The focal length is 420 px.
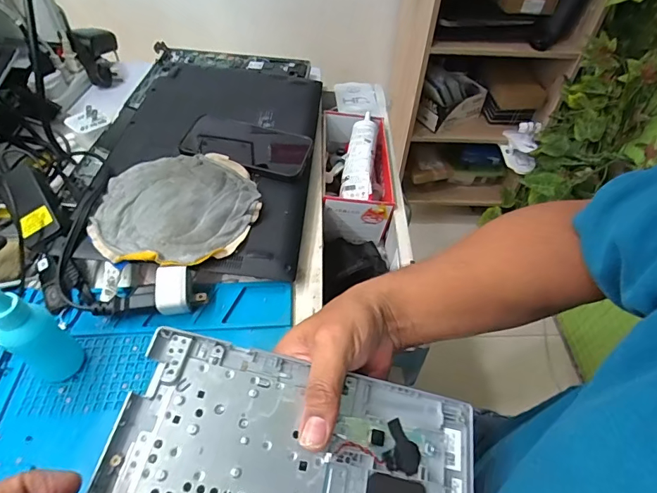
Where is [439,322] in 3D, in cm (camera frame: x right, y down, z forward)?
(9.3, 6.3, 35.4)

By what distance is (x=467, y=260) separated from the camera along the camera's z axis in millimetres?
359

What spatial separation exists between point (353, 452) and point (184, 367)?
12.9 cm

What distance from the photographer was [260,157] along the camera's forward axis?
1.758 feet

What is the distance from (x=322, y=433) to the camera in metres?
0.279

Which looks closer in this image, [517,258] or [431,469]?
[431,469]

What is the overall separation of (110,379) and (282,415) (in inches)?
6.85

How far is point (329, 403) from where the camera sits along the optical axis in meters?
0.285

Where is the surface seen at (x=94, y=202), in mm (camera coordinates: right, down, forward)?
(-244, -47, 450)

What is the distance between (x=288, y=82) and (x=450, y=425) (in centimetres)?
51.5

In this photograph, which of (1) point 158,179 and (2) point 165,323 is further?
(1) point 158,179

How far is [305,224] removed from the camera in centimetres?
49.3

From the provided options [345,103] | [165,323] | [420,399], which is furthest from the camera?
[345,103]

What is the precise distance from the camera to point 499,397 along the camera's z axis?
4.085 ft

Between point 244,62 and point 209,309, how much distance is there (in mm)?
451

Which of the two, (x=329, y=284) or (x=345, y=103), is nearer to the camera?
(x=329, y=284)

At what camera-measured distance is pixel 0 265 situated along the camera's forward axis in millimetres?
422

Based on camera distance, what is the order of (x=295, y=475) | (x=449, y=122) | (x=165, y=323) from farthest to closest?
(x=449, y=122) → (x=165, y=323) → (x=295, y=475)

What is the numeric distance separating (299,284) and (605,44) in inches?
35.11

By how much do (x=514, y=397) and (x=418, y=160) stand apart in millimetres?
764

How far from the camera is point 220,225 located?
0.442 m

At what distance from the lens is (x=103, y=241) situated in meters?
0.417

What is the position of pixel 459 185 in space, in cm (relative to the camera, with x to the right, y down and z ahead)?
(45.6, -21.3, 143.7)
